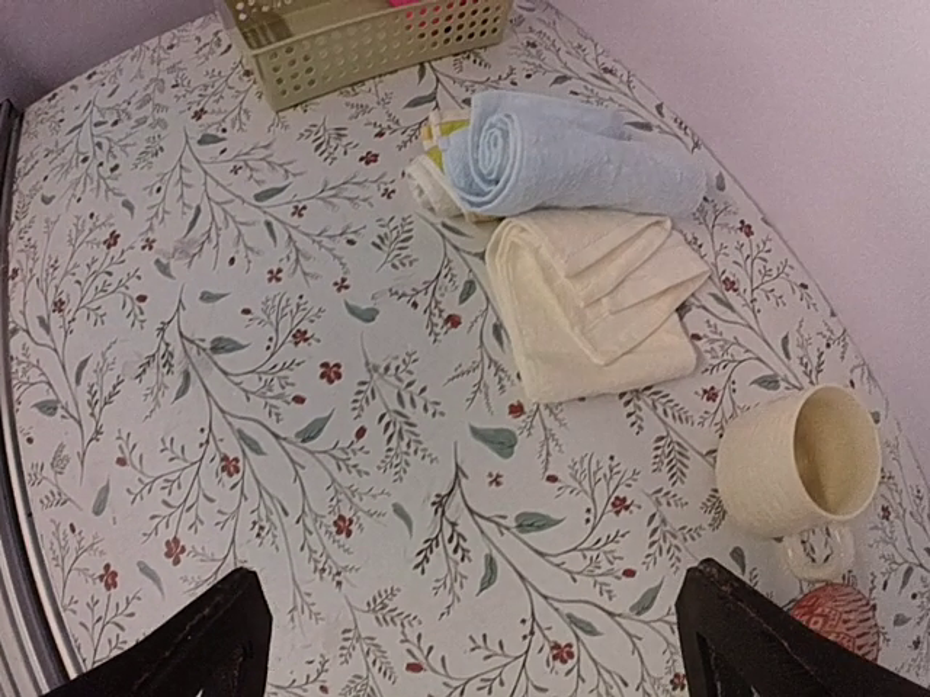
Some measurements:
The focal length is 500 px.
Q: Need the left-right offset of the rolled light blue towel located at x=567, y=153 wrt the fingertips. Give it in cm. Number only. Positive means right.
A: 6.3
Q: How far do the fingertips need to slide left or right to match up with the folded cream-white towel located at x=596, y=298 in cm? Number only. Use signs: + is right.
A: 9.1
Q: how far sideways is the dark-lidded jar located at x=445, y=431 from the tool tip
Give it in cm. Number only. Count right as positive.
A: Not visible
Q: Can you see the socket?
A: No
